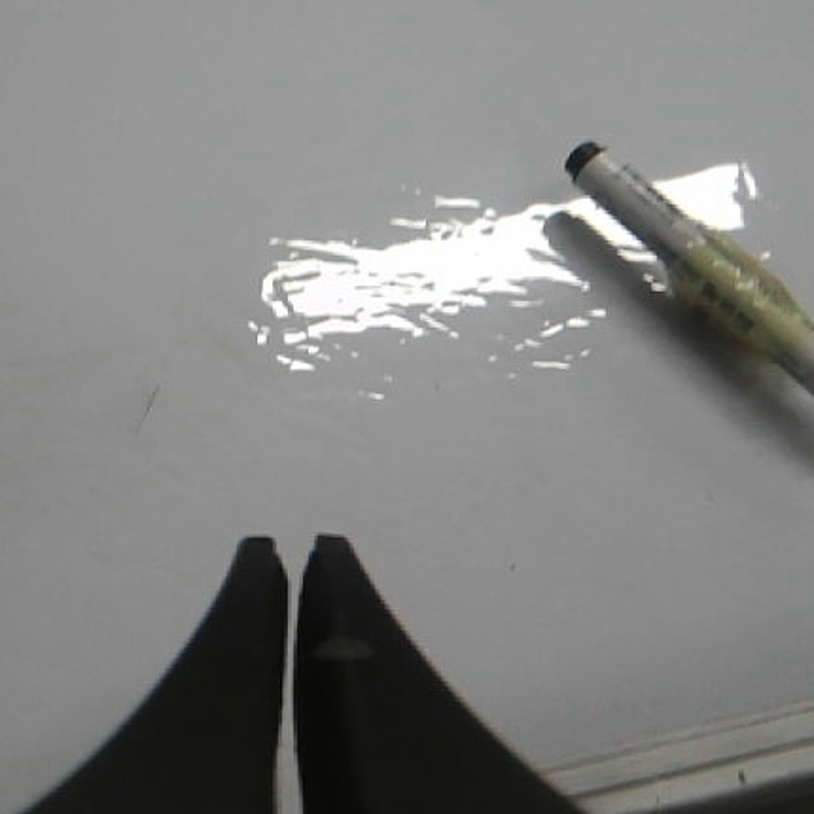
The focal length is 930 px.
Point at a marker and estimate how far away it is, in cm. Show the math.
Location: (716, 277)
Edge pixels: (715, 325), (760, 262)
Span in pixels = sqrt((760 - 715)**2 + (325 - 262)**2) = 77 px
Actual span ~ 2.2 cm
Distance from the camera = focal length * actual span / span in pixels = 930 * 2.2 / 77 = 26.6 cm
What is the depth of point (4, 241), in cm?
31.8
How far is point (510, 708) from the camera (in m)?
0.24
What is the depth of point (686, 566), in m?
0.26
